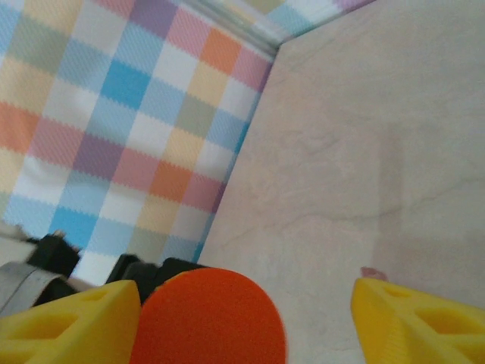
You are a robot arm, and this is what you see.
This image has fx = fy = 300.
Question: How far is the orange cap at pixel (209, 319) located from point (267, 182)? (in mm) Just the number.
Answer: 488

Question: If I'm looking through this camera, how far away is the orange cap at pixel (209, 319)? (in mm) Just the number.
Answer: 98

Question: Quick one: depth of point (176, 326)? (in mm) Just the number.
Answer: 96

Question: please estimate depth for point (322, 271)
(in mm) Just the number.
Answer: 388

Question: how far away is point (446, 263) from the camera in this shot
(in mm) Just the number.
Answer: 268

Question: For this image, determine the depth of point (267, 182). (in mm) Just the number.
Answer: 579

